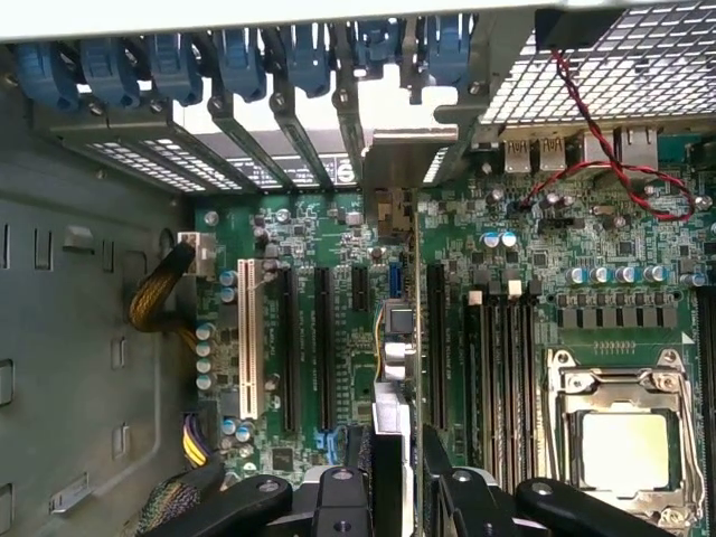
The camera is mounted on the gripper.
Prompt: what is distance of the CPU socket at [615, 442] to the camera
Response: 22.8cm.

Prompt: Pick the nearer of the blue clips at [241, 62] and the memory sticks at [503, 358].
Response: The blue clips.

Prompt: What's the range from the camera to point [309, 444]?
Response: 24.6cm.

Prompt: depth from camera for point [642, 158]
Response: 20.9cm.

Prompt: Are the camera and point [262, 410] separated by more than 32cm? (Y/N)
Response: N.

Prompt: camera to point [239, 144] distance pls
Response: 16.9cm.

